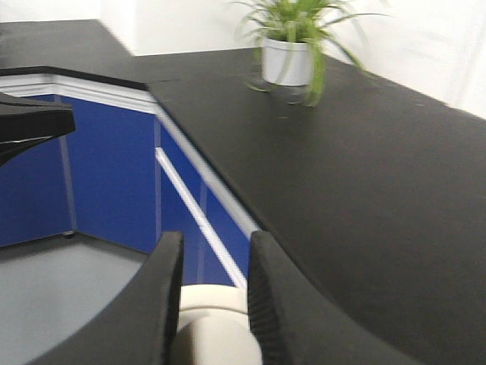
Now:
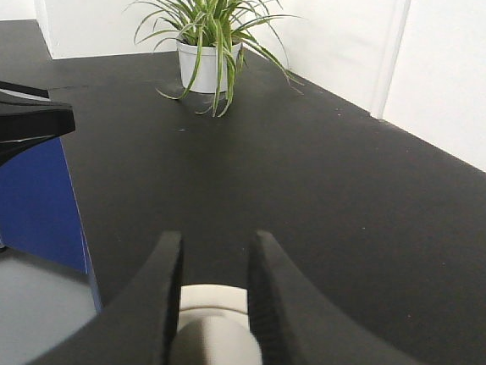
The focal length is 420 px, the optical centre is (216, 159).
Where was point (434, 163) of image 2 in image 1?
out of view
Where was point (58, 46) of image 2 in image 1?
[143, 43]
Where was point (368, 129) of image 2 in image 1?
[452, 119]
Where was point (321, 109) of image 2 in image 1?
[402, 101]
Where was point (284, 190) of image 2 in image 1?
[401, 168]
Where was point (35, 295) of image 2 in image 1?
[110, 278]
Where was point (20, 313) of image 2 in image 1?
[99, 293]
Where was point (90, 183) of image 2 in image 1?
[229, 160]
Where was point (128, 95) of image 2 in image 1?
[220, 87]
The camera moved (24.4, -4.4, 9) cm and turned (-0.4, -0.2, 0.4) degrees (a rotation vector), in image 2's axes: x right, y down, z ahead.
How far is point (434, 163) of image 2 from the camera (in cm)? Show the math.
In image 1: out of view, so can't triangulate
Depth by eye ≈ 85.3 cm
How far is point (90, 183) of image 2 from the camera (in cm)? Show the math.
In image 1: (229, 160)
Lens distortion: small
With the camera's turn undone = (229, 160) rotated by (0.4, 0.2, -0.4) degrees = (230, 157)
Disparity in x = 230 - 90 = 140 px
Pixels from centre = 230 - 216 = 14 px
Depth = (focal length × move right - pixels from centre × move ahead) / disparity = (420 × 24.4 - 14 × 9) / 140 = (10248 - 126) / 140 = 10122 / 140 = 72.3 cm
